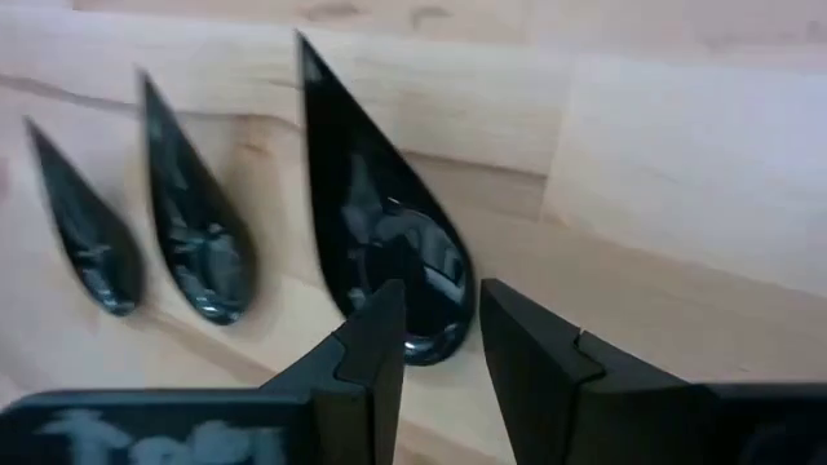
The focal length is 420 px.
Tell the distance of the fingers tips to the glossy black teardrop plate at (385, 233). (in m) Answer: 0.027
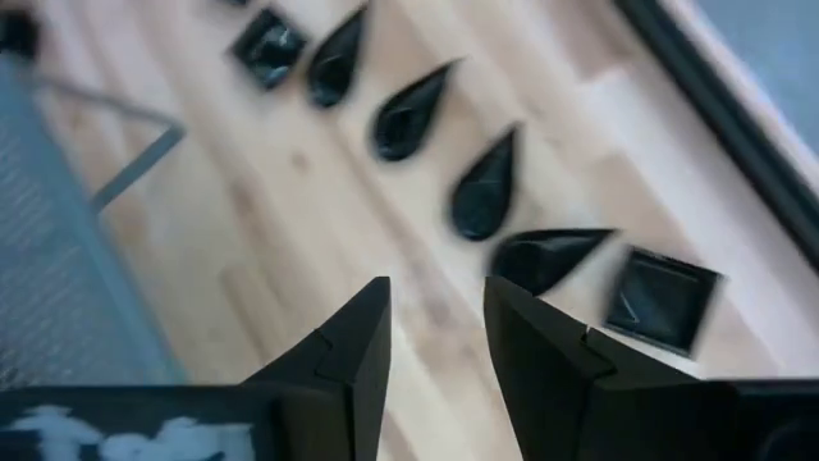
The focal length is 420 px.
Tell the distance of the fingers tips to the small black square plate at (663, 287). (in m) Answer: 0.247
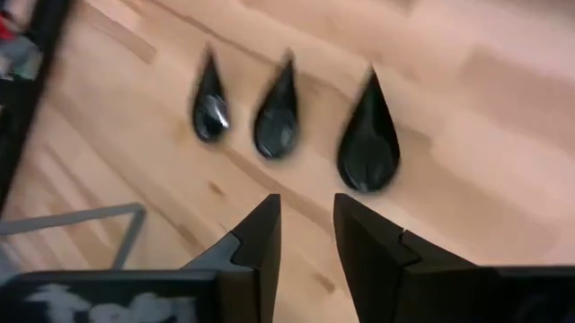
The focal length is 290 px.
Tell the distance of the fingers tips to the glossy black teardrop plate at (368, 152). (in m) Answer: 0.137
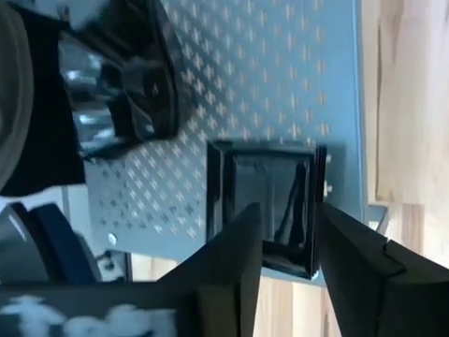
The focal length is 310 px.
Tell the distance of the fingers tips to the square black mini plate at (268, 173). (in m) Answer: 0.060
